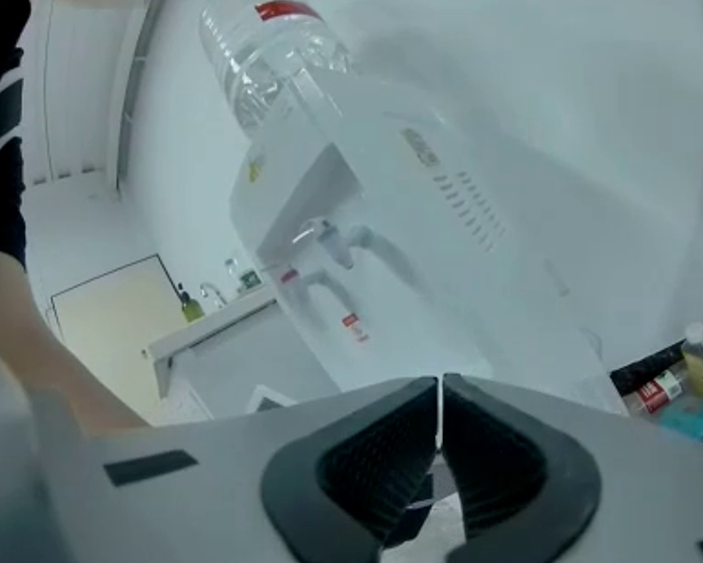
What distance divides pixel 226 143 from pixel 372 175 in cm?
103.0

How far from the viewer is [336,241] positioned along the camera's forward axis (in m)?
0.309

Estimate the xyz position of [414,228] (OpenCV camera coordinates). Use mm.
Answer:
(60, -52, 263)

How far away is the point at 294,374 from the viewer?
93.8 centimetres

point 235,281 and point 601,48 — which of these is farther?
point 235,281

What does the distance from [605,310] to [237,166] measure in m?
1.251

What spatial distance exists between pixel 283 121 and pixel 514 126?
420 millimetres

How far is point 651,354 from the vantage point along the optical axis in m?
0.380

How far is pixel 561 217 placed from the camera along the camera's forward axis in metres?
0.418

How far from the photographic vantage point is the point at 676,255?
288 mm

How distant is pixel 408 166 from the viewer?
0.299 meters

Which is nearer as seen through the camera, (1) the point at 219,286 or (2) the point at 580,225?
(2) the point at 580,225

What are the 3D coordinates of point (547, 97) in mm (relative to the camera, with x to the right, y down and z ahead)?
(343, -341, 348)

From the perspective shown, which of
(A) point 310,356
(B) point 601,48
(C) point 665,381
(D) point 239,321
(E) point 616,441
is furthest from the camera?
(A) point 310,356

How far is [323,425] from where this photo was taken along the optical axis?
3.09 inches

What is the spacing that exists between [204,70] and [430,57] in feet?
3.568

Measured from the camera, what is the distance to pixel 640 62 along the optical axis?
20.7 cm

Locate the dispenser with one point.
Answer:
(383, 228)
